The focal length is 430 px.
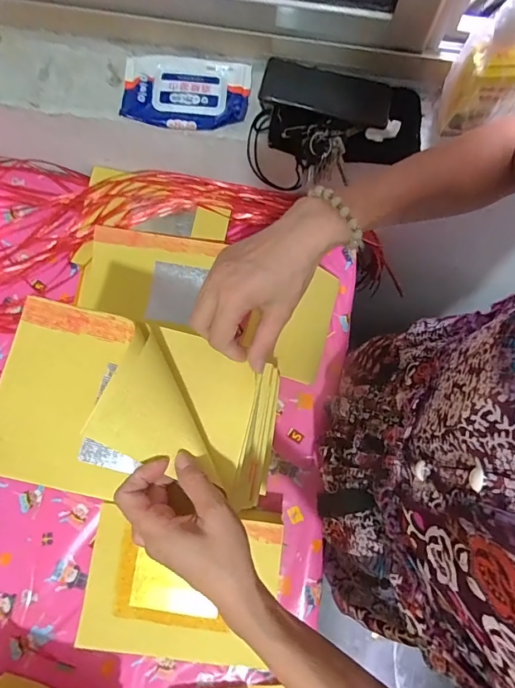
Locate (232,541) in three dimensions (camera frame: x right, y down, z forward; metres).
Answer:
(-0.019, 0.146, 0.315)

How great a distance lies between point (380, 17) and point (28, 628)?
2.894ft

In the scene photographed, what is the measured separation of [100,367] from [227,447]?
0.463 ft

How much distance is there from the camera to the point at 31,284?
0.674 meters

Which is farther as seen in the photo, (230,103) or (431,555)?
(230,103)

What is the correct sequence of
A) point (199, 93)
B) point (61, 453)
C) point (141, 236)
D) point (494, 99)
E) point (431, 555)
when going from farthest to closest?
point (141, 236), point (199, 93), point (494, 99), point (61, 453), point (431, 555)

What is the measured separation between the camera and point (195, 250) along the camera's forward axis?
660mm

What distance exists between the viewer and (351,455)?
1.447 ft

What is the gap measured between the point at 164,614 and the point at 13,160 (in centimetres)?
72.7

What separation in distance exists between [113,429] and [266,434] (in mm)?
191

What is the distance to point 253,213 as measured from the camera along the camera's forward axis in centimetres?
67.7

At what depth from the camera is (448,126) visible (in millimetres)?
553

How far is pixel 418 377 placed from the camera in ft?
1.142

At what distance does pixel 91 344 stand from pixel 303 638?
0.990ft

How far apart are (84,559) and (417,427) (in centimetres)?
50.2

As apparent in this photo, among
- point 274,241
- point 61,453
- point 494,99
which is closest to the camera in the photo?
point 274,241

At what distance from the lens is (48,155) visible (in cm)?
72.1

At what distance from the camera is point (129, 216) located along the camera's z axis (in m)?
0.677

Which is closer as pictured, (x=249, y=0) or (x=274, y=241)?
(x=274, y=241)

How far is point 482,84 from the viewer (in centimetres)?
48.8

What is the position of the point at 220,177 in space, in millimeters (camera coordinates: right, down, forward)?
(-59, -265, 678)

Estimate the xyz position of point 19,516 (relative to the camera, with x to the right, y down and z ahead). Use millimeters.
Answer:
(-330, 238, 592)

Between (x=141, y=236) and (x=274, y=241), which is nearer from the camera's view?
(x=274, y=241)
